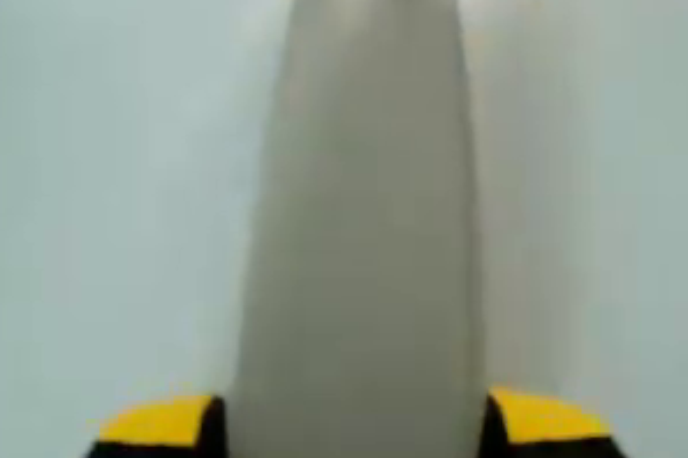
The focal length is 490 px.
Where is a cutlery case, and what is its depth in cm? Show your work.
Location: (360, 311)
Edges: (248, 268), (481, 292)
Span in the image = sqrt((481 - 248)^2 + (292 - 268)^2) = 234 px
Actual span: about 5.5 cm
Depth = focal length * actual span / span in the image = 490 * 5.5 / 234 = 11.5 cm
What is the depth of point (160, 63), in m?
0.170
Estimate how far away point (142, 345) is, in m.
0.126
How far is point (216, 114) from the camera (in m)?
0.161
